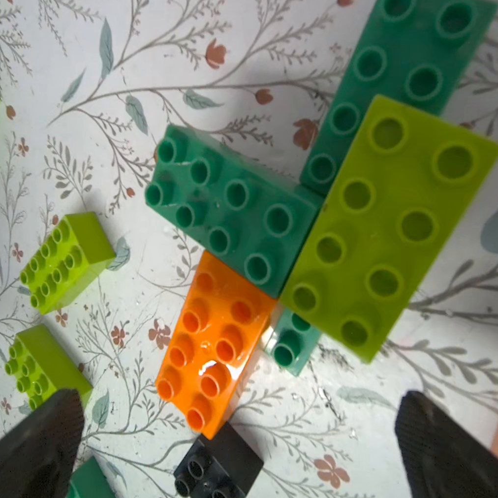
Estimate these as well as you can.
1. Is the orange brick seen at (222,325) located at a straight-line distance of at most 6 centimeters from the gripper's fingertips? Write 1 for yes and 0 for no.
1
2. Based on this camera view, which vertical direction (down or up) decreases the gripper's distance from the lime green brick seen at (416,167)?
up
3. To line up with the lime green brick seen at (416,167), should the gripper head left or head right?
right
4. Does sliding the lime green brick seen at (416,167) across to the orange brick seen at (222,325) bring it closer to the camera or take it farther from the camera?
farther
